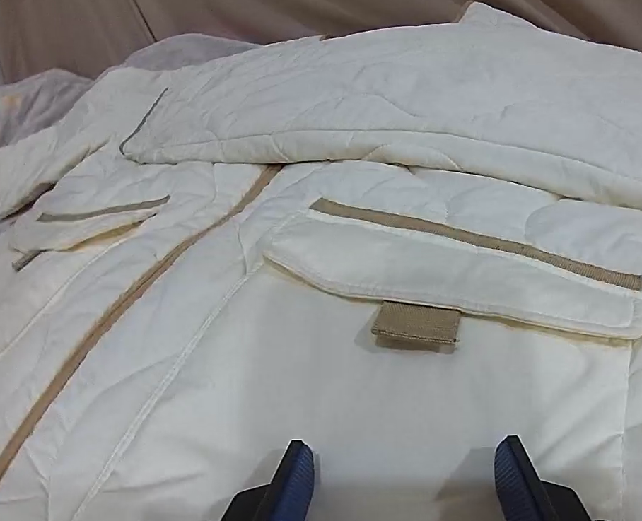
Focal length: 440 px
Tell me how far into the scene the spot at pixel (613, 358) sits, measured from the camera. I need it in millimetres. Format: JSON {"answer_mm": 117}
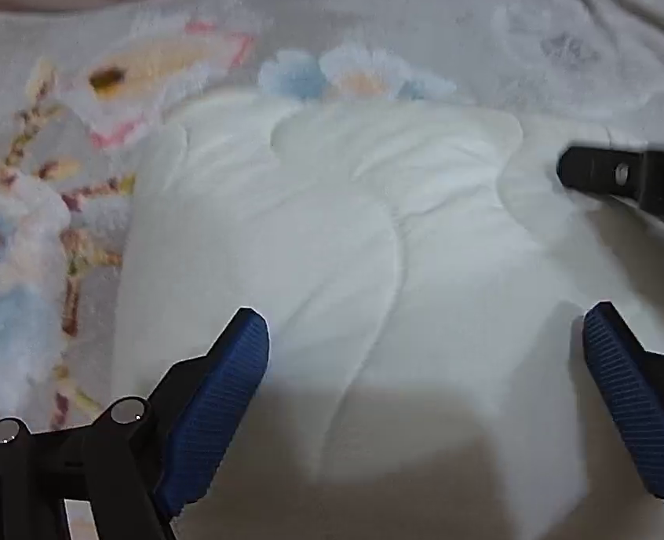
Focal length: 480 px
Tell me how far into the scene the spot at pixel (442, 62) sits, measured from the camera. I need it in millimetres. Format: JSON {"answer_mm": 385}
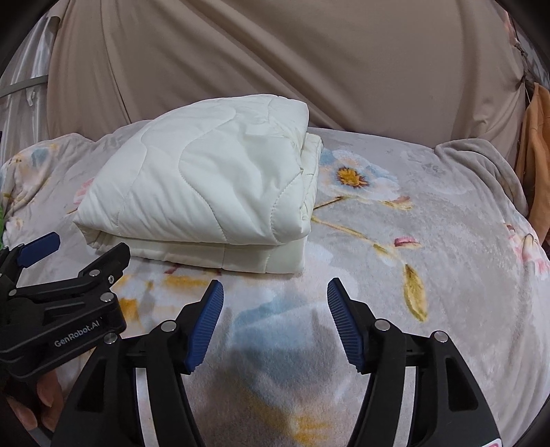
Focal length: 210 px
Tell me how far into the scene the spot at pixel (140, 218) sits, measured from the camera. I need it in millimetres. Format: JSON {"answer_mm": 144}
